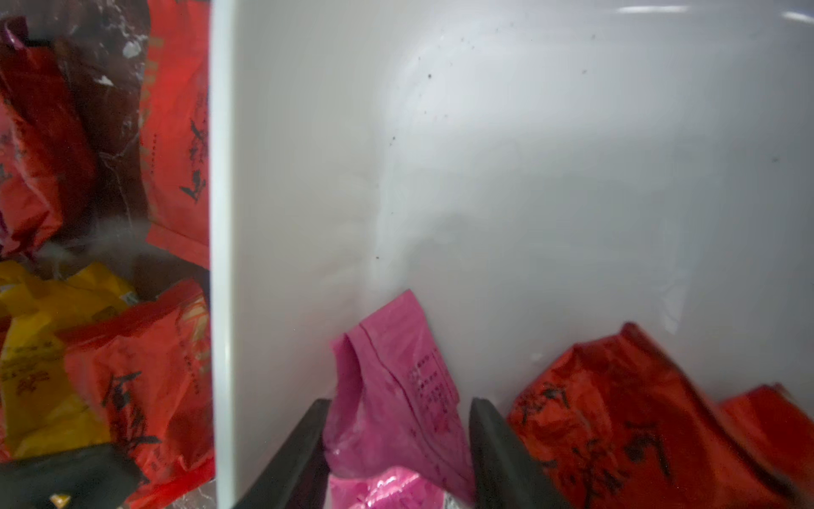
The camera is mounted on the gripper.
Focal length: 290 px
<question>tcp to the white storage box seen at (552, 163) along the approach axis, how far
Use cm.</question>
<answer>3.6</answer>
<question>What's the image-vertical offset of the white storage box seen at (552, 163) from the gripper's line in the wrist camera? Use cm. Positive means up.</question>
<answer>6.9</answer>
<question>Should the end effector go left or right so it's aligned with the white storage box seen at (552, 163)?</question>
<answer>right</answer>
